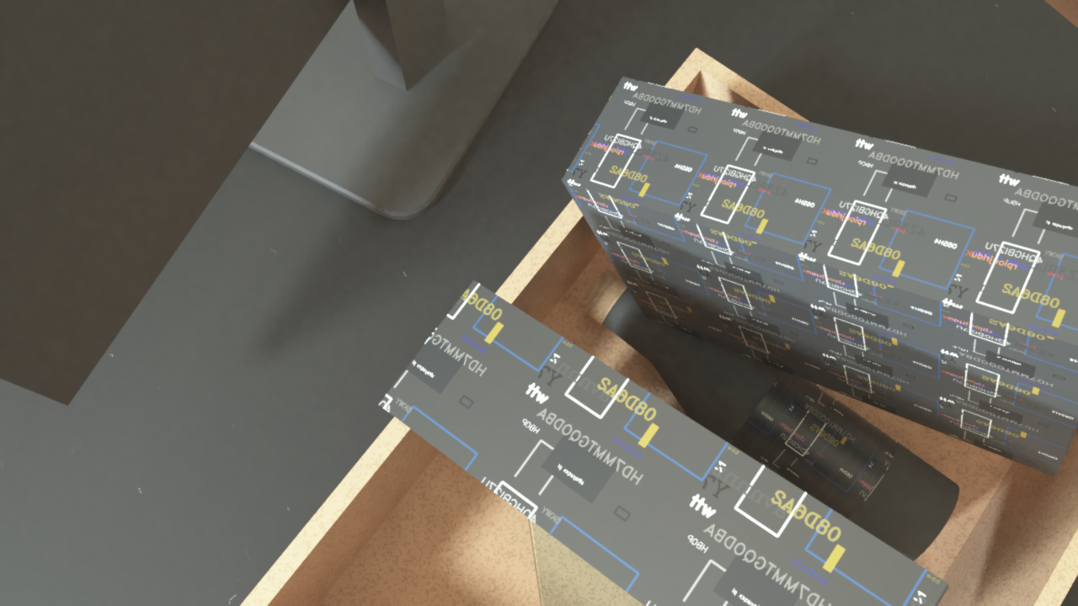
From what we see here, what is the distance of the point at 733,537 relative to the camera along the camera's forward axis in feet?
1.085

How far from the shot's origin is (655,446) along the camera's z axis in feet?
1.148

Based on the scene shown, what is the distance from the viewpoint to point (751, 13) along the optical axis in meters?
0.661

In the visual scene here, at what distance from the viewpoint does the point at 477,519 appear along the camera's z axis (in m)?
0.552

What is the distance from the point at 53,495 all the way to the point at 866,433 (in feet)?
1.552

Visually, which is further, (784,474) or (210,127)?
(784,474)

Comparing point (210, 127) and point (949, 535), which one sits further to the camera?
point (949, 535)

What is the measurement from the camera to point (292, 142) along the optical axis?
61.4cm

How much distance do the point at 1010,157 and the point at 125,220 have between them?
552 millimetres

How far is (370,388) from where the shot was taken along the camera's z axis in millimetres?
577

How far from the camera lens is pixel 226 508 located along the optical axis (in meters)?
0.554

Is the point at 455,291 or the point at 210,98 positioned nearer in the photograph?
the point at 210,98

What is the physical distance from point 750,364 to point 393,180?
0.257 m

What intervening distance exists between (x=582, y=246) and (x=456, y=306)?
0.162 meters

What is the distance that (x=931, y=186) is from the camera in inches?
13.99

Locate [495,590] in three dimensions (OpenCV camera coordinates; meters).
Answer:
(-0.025, 0.167, 0.540)

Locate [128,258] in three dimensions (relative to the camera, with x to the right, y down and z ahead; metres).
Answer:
(-0.204, -0.022, 0.463)

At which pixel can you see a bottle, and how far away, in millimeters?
[788,427], 512 millimeters
